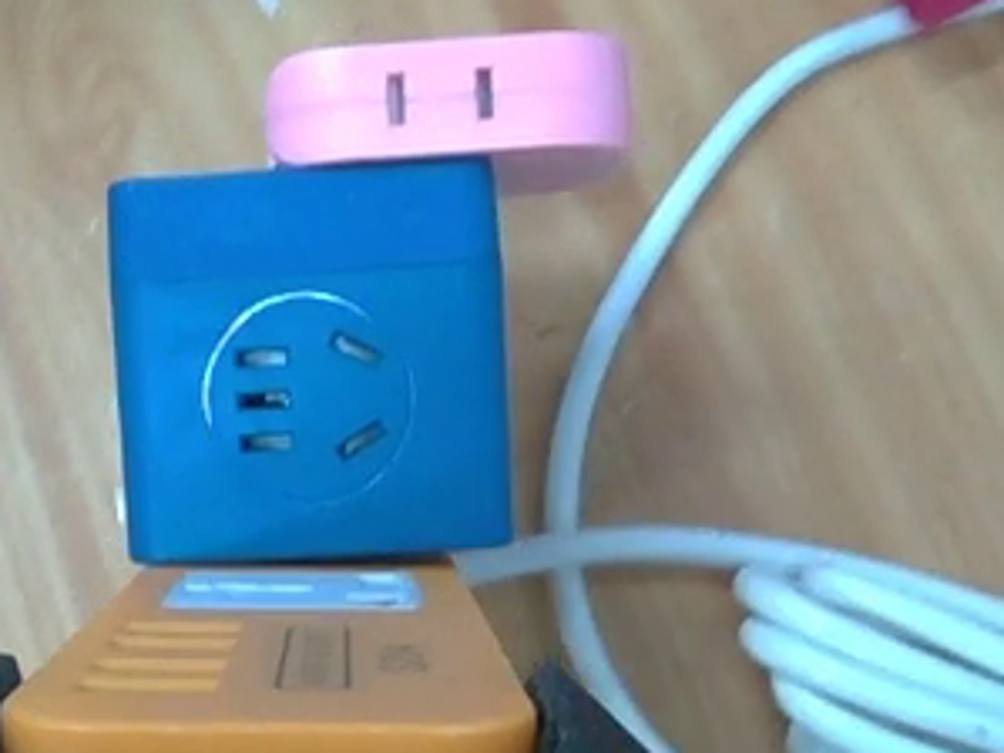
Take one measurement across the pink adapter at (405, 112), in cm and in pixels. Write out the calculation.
Physical size: about 5.3 cm
Edges: (266, 112), (629, 112)
Size in pixels = 629 - 266 = 363 px
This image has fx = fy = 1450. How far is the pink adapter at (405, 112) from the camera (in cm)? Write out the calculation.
Distance = focal length * physical size / size in pixels = 1450 * 5.3 / 363 = 21.2 cm
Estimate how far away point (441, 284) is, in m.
0.210
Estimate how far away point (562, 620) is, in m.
0.308
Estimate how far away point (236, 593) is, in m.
0.188
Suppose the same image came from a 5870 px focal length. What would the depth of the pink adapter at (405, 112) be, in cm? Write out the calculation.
Distance = focal length * physical size / size in pixels = 5870 * 5.3 / 363 = 85.7 cm
